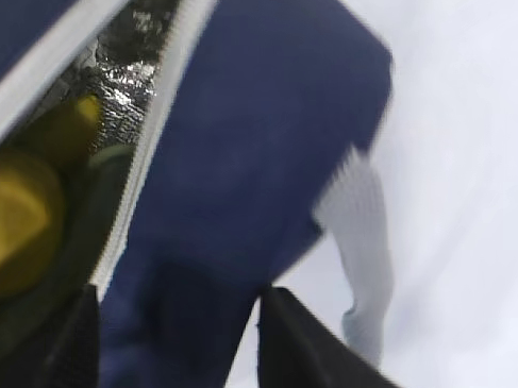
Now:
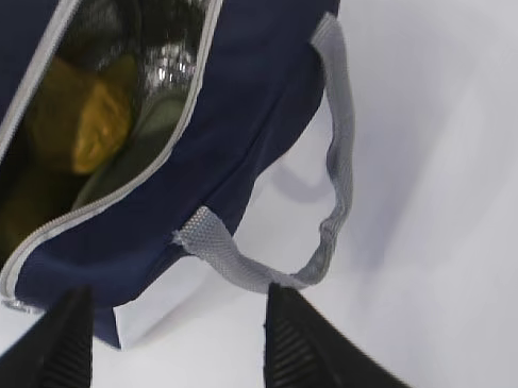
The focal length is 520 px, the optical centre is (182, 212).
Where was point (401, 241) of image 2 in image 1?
[414, 339]
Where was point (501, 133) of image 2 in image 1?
out of view
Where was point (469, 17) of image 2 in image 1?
out of view
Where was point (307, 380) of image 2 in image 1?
on the gripper
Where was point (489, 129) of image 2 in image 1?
out of view
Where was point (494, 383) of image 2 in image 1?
out of view
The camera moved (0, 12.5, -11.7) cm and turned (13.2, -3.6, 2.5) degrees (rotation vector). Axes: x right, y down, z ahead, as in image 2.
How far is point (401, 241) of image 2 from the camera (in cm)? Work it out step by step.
Match in image 1: (414, 339)
Lens distortion: small
With the camera's turn undone = (414, 339) rotated by (-13.2, 3.6, -2.5) degrees = (486, 470)
Shift in y = 470 - 241 = 229 px
Pixels from centre = 470 - 212 = 258 px
Depth = (focal length * move down - pixels from centre * move ahead) / shift = (520 * 12.5 - 258 * (-11.7)) / 229 = (6500 - (-3018.6)) / 229 = 9518.6 / 229 = 41.6 cm
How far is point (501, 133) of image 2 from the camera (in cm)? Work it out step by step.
Match in image 1: out of view, so can't triangulate
Estimated depth: about 44.0 cm
